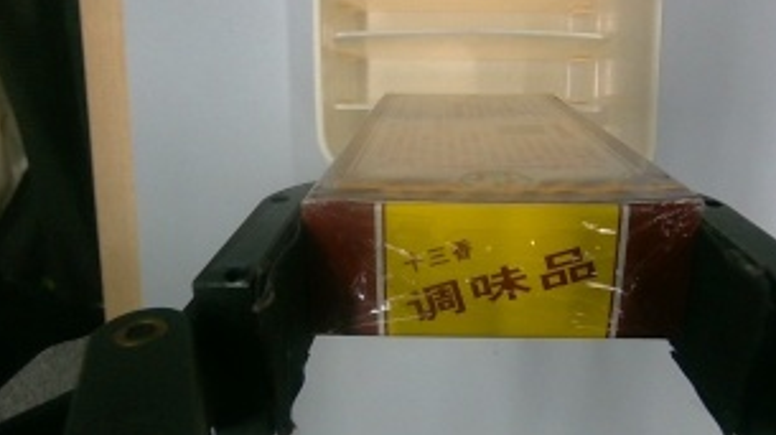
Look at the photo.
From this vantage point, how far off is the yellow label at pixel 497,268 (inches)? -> about 3.3 in
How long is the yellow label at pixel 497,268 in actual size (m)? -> about 0.035 m
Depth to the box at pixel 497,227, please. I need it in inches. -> about 3.2 in
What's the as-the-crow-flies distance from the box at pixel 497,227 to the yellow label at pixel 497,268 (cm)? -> about 0.7 cm
